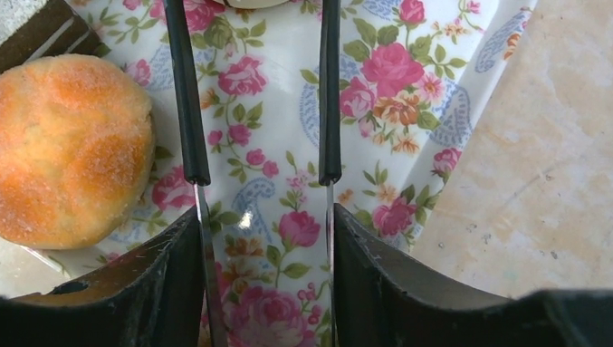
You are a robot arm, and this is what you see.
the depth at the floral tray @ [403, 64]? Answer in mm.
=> 172 millimetres.
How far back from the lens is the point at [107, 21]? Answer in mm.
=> 161 millimetres.
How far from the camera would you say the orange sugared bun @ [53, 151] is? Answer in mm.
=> 114 millimetres.
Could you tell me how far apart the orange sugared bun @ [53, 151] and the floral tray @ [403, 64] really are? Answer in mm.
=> 139 millimetres.
